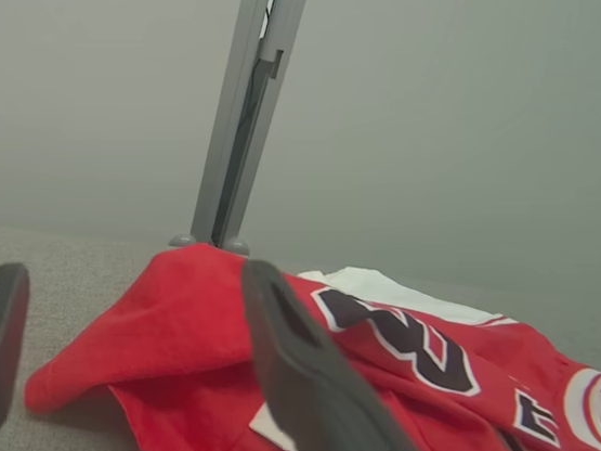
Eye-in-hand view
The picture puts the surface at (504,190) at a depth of 82 cm.
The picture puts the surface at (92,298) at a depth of 33 cm.
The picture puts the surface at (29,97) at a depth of 58 cm.
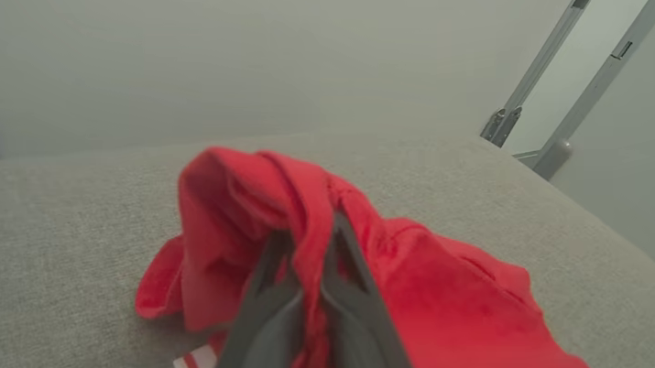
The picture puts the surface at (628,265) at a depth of 43 cm.
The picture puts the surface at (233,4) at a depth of 54 cm.
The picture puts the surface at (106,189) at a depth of 28 cm.
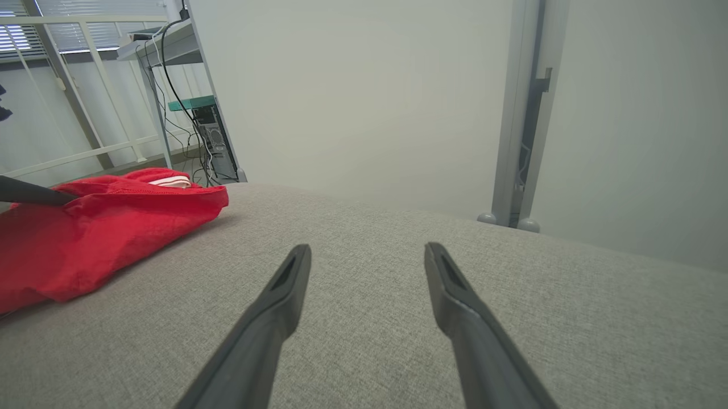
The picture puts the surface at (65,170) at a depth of 172 cm.
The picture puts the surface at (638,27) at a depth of 34 cm.
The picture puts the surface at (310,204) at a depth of 40 cm.
